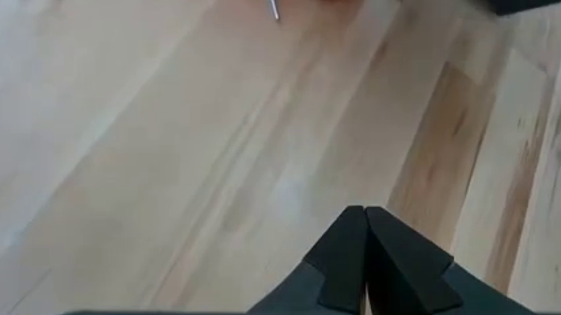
The point at x=160, y=49 vs the point at x=383, y=30, which is nearer the lens? Answer in JSON.
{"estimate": "point at x=160, y=49"}

Estimate the distance from the camera to the point at x=295, y=112. Use cm. Answer in JSON.
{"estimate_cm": 22.5}

How far apart are the point at x=383, y=30 and the point at x=295, y=112 in real space, point to point? Use cm. Answer in JSON.
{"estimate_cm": 8.7}

